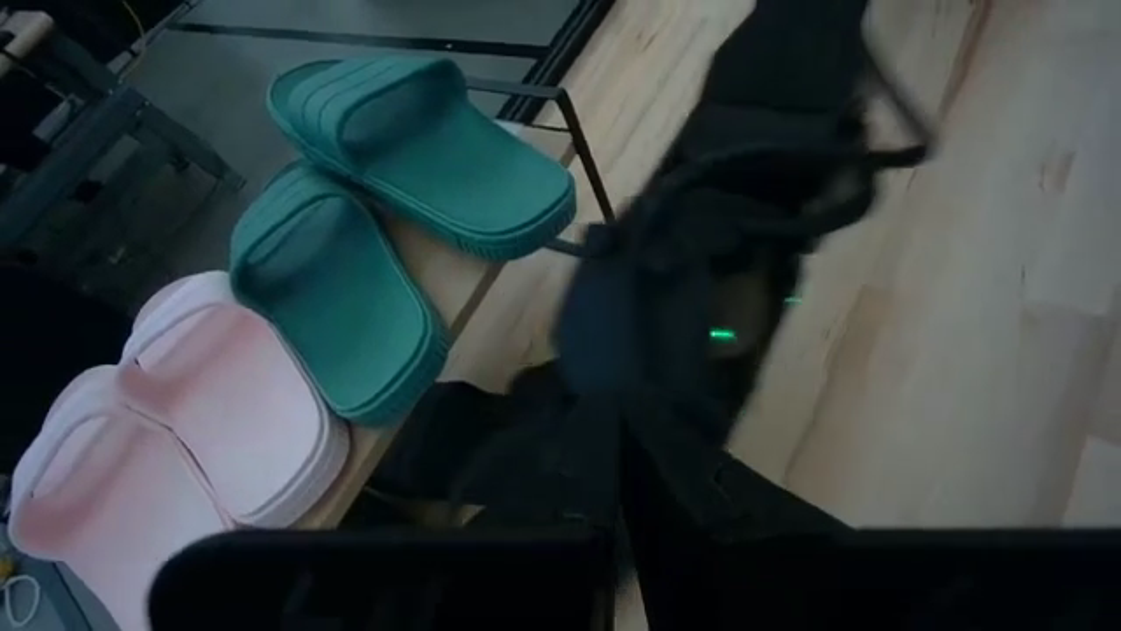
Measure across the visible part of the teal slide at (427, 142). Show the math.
Physical span ≈ 10.5 cm
Edge pixels: (386, 209), (465, 83)
Apparent span = √((465 - 386)² + (209 - 83)²) = 149 px
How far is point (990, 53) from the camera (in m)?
0.467
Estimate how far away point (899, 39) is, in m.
0.510
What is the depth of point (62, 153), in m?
2.072
